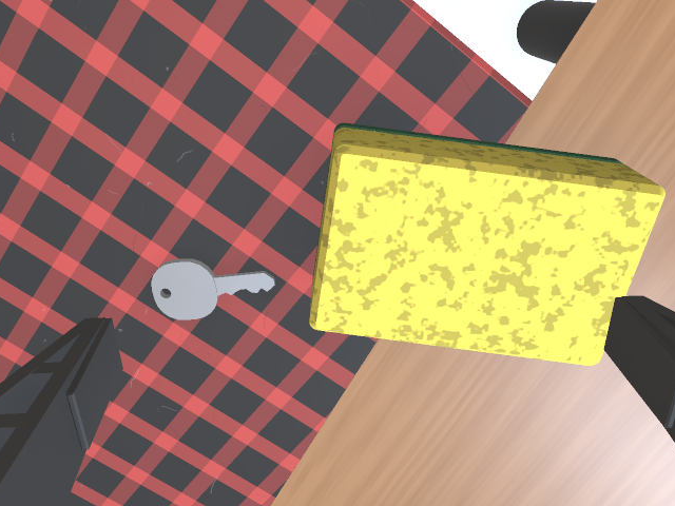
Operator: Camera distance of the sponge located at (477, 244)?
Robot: 171 mm
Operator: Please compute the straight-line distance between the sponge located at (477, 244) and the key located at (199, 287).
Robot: 97 mm
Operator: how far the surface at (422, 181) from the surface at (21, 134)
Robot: 131 mm
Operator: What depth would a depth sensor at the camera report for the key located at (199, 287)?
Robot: 208 mm
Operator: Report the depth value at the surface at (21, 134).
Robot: 188 mm
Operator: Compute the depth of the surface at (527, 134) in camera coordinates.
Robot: 190 mm
